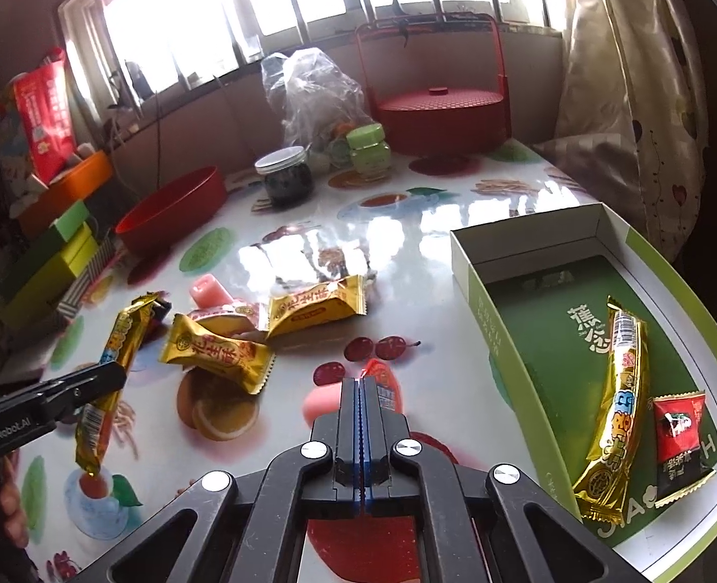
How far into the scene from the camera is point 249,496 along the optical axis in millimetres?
61

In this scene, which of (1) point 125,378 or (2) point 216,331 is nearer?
(1) point 125,378

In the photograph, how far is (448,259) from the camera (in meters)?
0.244

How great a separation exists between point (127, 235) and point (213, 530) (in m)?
0.498

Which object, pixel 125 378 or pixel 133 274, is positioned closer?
pixel 125 378

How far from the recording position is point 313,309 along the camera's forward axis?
212 millimetres

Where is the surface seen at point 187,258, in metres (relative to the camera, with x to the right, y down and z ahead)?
(-0.223, -0.045, 0.364)

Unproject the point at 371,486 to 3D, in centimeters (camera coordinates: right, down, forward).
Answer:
(0.3, 4.9, 6.8)

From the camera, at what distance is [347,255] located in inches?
10.97

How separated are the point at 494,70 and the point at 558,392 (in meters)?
0.662

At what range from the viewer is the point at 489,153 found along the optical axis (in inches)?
15.51

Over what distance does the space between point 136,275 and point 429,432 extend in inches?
17.41

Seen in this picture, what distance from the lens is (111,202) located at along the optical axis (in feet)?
1.876

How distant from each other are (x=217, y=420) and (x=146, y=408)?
0.266 ft

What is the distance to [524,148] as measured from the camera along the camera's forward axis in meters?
0.396

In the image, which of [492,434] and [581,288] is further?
[581,288]

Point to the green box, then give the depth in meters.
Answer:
(476,304), 0.183 meters

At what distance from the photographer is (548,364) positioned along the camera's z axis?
15.5 cm
